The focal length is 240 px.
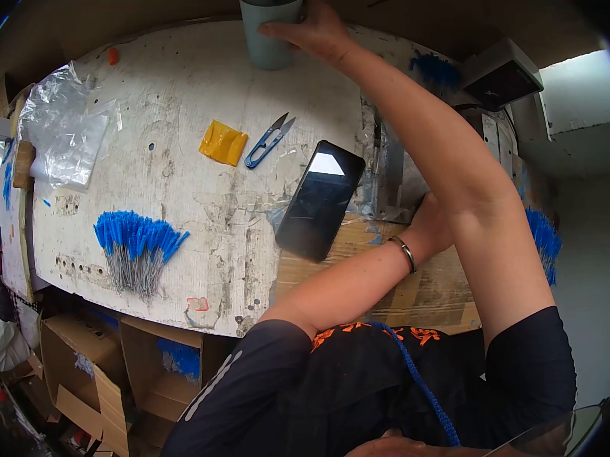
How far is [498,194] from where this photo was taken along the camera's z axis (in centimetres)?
15.3

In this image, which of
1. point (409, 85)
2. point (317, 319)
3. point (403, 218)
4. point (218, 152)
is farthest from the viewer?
point (403, 218)

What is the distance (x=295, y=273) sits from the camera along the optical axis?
34.4 cm

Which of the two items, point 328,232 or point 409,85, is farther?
point 328,232

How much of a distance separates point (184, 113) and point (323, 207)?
0.271 metres

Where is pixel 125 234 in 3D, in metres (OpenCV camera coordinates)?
(-0.266, 0.008, 0.273)

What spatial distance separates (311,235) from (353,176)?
10.8 cm

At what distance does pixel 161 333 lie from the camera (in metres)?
0.535

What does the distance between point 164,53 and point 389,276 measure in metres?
0.548

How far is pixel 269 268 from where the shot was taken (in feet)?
1.124

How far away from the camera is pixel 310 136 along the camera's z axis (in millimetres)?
336

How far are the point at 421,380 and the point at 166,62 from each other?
59.5 centimetres

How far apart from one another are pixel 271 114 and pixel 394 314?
38.4 cm

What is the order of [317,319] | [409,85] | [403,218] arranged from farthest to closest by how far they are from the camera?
[403,218], [317,319], [409,85]

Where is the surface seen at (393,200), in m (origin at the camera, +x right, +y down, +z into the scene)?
(0.137, -0.044, 0.343)

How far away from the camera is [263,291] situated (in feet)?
1.130

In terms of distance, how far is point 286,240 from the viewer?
1.085 ft

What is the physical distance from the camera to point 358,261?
314 millimetres

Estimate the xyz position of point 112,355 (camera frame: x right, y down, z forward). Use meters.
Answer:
(-0.794, 0.528, 0.614)

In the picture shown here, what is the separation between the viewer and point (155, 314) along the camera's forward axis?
32.8cm

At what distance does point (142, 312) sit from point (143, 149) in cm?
28.2

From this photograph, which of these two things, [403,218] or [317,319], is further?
[403,218]

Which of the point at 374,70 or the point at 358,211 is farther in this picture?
the point at 358,211
